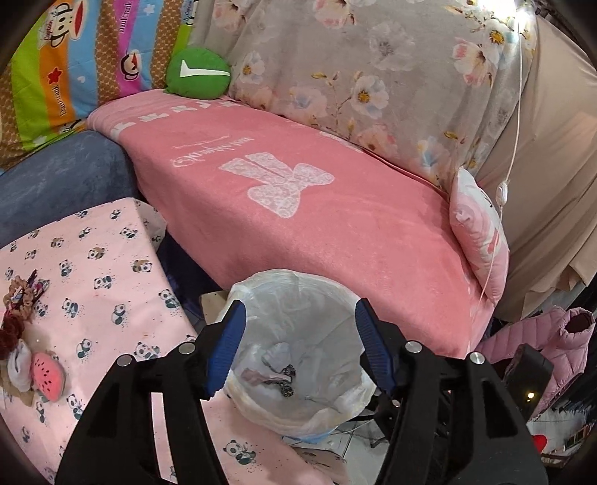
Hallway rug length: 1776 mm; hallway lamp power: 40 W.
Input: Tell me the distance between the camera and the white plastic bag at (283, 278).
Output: ~368 millimetres.
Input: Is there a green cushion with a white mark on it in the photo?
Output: Yes, there is.
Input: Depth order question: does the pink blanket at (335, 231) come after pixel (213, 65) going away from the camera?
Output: No.
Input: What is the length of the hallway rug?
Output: The hallway rug is 1776 mm long.
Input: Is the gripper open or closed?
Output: The gripper is open, with its two jaws spread apart.
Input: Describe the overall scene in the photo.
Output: A black gripper with blue pads is held over a bin lined with a white bag that has a little trash inside. Behind it is a bed or couch covered with a pink blanket, with floral and cartoon-patterned fabrics around it. On the left, a surface covered with panda-print cloth holds a few small soft items.
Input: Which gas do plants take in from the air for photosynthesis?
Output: Plants take in carbon dioxide for photosynthesis.
